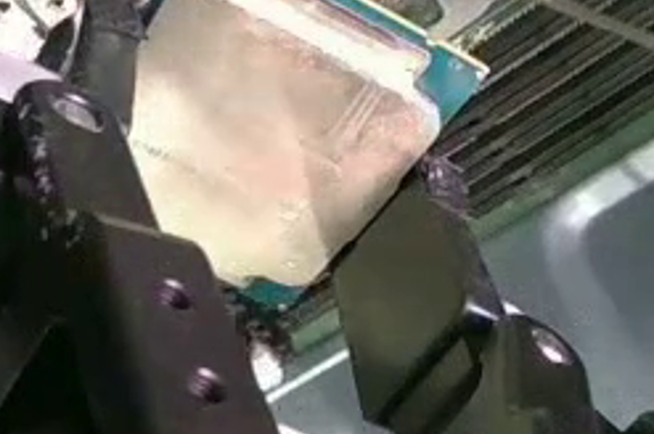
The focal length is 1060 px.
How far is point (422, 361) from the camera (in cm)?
12.7
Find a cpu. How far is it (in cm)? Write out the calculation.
Pixel: (274, 130)
Endpoints: (138, 51), (393, 192)
Size in the image = √((393 - 138)² + (192 - 51)²) = 291 px
Real size ≈ 4.1 cm
Depth = focal length × real size / size in the image = 1060 × 4.1 / 291 = 14.9 cm
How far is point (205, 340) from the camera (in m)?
0.083
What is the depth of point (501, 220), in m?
0.254
